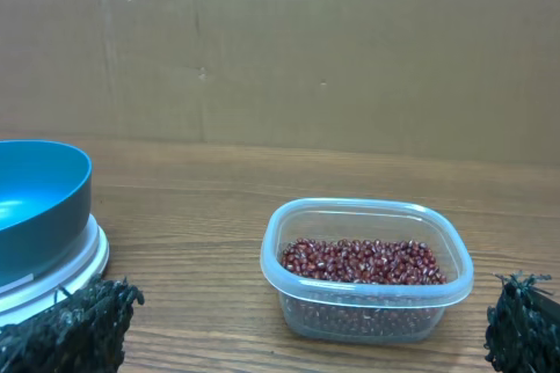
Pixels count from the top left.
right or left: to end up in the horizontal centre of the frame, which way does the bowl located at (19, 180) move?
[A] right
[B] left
[A] right
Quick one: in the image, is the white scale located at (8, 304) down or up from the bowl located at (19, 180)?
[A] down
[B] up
[A] down
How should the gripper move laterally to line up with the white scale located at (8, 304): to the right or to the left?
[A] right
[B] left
[B] left
